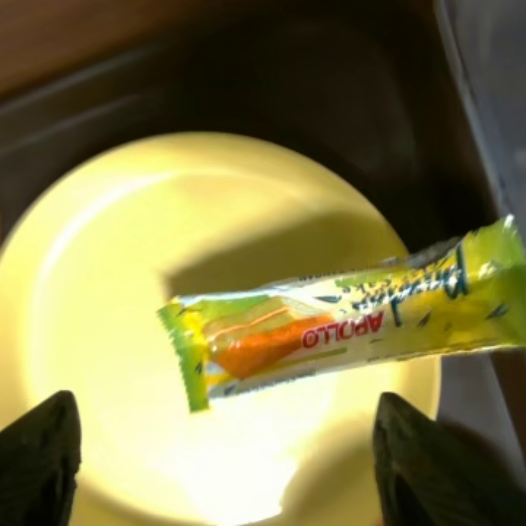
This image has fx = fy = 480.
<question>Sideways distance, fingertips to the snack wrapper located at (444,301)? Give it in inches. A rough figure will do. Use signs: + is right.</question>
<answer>3</answer>
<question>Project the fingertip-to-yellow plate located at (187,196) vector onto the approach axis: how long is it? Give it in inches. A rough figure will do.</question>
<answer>5</answer>
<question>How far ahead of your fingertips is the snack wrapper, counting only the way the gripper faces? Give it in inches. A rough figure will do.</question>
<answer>3</answer>
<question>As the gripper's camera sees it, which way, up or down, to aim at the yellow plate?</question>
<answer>up</answer>
